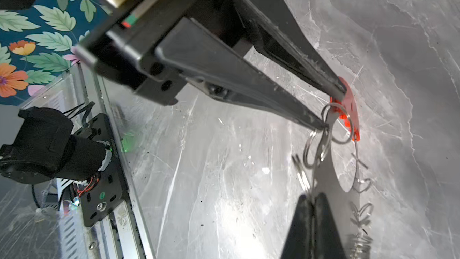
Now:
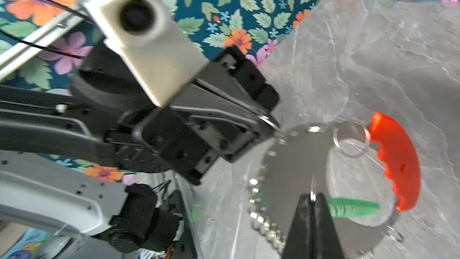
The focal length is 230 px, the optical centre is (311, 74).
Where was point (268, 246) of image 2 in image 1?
[211, 188]
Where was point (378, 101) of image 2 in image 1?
[351, 55]
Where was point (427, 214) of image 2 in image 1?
[378, 179]
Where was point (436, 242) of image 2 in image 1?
[382, 205]
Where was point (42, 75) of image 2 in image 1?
out of view
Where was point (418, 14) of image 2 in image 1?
out of view
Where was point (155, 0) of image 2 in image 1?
moved
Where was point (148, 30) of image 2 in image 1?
moved
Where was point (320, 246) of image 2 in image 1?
on the gripper
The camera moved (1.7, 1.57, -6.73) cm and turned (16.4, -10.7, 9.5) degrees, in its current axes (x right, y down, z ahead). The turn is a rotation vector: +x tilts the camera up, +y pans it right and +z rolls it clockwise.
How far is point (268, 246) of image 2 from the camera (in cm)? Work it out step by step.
In image 1: (211, 188)
Lens distortion: small, but non-square pixels can throw off triangulation
Depth by eye ≈ 38.1 cm
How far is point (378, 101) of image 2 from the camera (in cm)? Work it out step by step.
In image 1: (351, 55)
Lens distortion: small
With the camera's turn undone = (351, 55) rotated by (-16.4, 10.7, -9.5) degrees = (400, 112)
Shift in x = 400 − 378 = 22 px
Pixels from centre = 400 − 311 = 89 px
Depth = (focal length × move right − pixels from centre × move ahead) / shift = (230 × 1.7 − 89 × (-6.73)) / 22 = (391 − (-598.97)) / 22 = 989.97 / 22 = 45.0 cm
